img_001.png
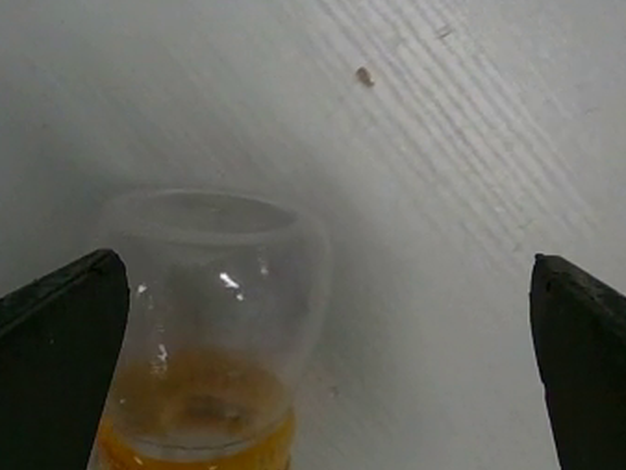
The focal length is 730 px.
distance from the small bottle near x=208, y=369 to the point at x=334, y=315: 4.8 cm
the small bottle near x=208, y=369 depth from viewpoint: 21.4 cm
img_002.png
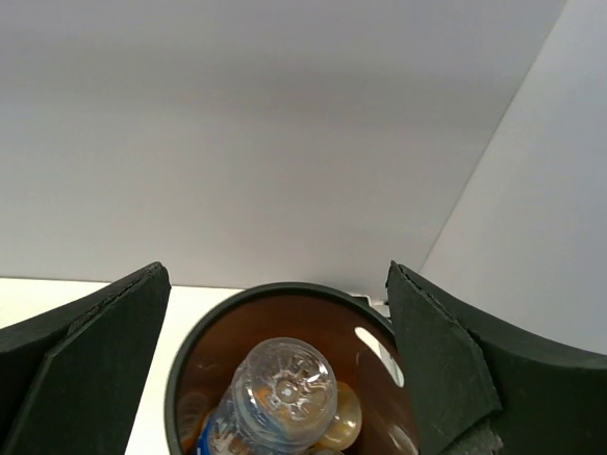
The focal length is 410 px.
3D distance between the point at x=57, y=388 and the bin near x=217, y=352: 26.3 cm
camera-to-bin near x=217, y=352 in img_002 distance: 33.3 cm
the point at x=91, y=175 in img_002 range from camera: 47.7 cm
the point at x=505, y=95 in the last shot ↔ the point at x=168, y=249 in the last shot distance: 45.9 cm
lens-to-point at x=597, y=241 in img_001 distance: 24.3 cm
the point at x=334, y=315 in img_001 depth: 24.2 cm
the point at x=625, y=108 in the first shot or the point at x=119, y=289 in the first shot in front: the point at x=119, y=289 in the first shot
